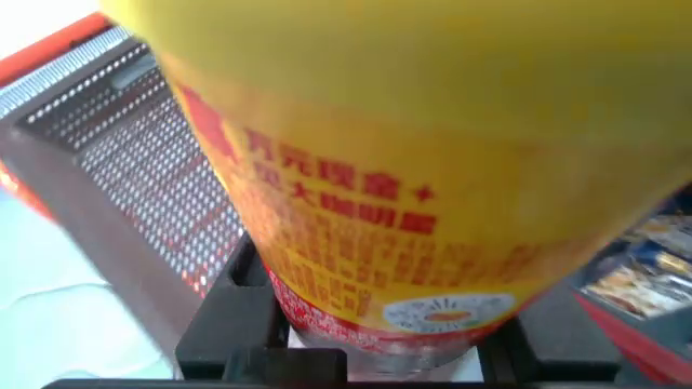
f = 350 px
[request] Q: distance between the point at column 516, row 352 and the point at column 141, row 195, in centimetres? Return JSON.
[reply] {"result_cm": 48.1}
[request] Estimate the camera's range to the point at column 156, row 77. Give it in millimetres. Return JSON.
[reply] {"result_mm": 476}
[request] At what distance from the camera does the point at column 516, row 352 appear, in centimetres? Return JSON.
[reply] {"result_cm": 7.2}
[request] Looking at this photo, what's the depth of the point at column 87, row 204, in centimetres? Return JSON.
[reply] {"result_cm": 40.6}
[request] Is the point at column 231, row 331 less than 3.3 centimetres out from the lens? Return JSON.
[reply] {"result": false}
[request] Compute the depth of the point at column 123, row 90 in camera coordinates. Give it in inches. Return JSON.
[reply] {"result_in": 18.1}
